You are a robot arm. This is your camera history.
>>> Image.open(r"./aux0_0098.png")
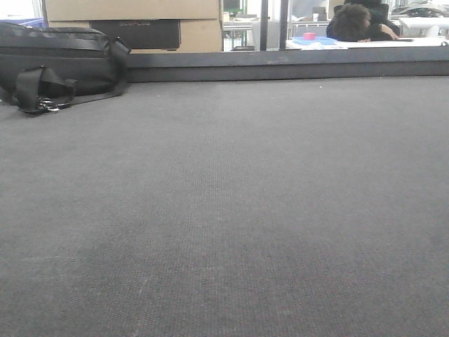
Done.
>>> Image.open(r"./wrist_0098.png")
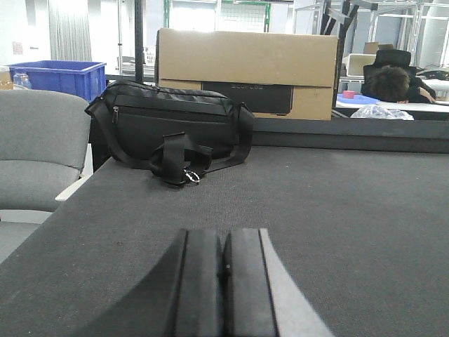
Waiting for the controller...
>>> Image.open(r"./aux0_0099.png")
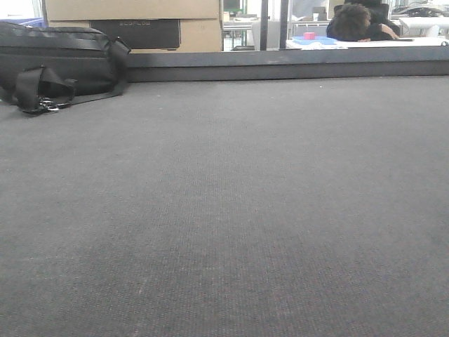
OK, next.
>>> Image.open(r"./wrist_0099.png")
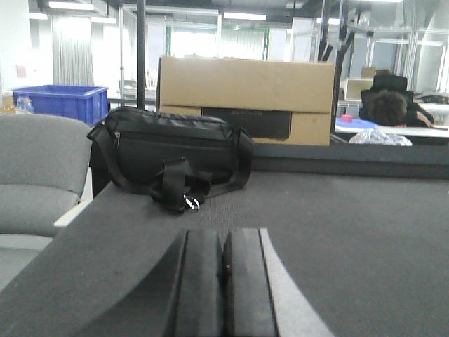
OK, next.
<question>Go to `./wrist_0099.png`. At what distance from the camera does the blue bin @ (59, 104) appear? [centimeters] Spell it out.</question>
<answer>One hundred thirty-three centimetres</answer>
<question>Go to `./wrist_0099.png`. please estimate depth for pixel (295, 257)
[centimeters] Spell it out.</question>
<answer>Forty-eight centimetres</answer>
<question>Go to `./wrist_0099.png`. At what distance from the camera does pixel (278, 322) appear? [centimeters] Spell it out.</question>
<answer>Seven centimetres</answer>
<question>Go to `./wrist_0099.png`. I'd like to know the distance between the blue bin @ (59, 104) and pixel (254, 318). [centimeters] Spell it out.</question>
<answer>One hundred forty-one centimetres</answer>
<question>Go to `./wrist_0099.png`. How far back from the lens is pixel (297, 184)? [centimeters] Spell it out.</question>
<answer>Eighty-one centimetres</answer>
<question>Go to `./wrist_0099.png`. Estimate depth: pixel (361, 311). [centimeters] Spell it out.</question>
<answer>Thirty-seven centimetres</answer>
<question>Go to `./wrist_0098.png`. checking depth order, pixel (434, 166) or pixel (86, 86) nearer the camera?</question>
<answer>Pixel (434, 166)</answer>
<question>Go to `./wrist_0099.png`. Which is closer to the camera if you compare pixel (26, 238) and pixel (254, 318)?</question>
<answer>Pixel (254, 318)</answer>
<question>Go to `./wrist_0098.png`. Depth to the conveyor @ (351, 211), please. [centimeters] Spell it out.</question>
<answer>Fifty-five centimetres</answer>
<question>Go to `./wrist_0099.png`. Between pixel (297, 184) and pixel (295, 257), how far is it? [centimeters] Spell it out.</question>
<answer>Thirty-five centimetres</answer>
